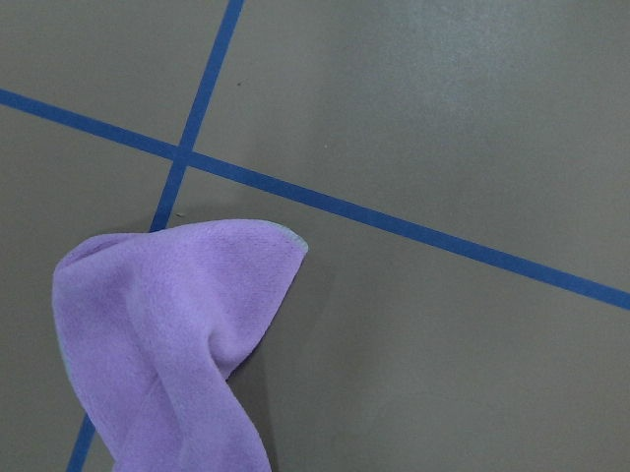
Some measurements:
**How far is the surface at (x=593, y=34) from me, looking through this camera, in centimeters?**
28.9 cm

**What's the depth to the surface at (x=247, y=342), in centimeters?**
27.5 cm

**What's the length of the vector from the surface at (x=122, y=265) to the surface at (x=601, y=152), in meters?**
0.301 m

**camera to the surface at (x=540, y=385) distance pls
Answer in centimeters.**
28.3 cm

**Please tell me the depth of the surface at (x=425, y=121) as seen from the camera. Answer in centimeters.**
29.4 cm

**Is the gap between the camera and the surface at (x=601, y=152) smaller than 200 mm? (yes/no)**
no

